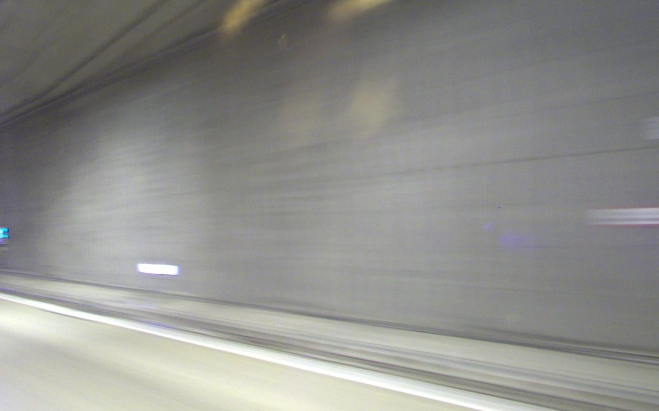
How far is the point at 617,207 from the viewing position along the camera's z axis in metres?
5.12

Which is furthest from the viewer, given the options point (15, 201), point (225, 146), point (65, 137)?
point (15, 201)

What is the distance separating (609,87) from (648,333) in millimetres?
2360

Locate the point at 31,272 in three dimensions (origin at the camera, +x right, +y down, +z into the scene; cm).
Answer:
(-894, 195, 1344)

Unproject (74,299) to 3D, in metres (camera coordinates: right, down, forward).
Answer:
(-5.64, 2.02, 9.99)

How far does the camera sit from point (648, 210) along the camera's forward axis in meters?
4.94

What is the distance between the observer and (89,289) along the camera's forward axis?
36.8 ft

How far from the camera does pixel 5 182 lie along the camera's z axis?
14.7 m

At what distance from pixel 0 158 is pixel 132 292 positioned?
887 centimetres

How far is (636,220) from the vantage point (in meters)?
4.96

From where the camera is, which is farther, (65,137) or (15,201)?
(15,201)

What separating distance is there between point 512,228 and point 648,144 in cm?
145

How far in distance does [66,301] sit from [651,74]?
34.6 ft

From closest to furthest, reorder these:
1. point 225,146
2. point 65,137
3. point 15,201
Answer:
point 225,146 → point 65,137 → point 15,201

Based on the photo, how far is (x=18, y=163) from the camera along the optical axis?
13.9m

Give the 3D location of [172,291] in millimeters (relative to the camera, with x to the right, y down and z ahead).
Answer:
(-3179, 1688, 9332)

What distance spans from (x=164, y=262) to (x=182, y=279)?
2.23 feet

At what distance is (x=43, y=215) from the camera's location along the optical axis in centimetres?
1281

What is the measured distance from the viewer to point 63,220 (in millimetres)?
12123

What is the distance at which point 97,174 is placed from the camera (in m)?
11.0

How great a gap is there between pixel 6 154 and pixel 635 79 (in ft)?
53.6
